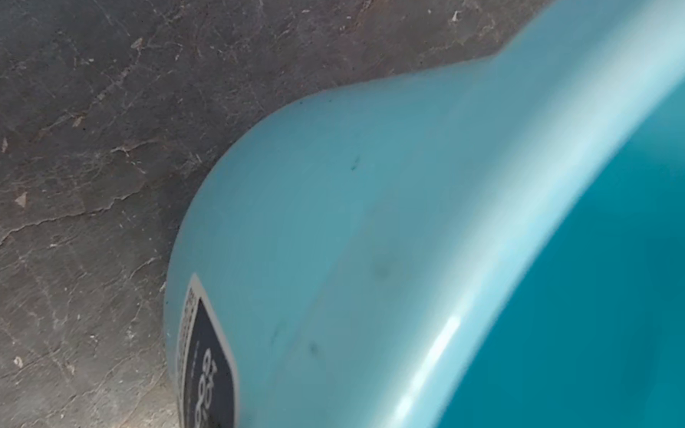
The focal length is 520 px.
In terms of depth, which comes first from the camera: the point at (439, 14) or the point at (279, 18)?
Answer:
point at (279, 18)
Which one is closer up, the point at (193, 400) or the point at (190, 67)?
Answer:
point at (193, 400)
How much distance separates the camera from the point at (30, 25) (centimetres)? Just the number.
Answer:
21.7
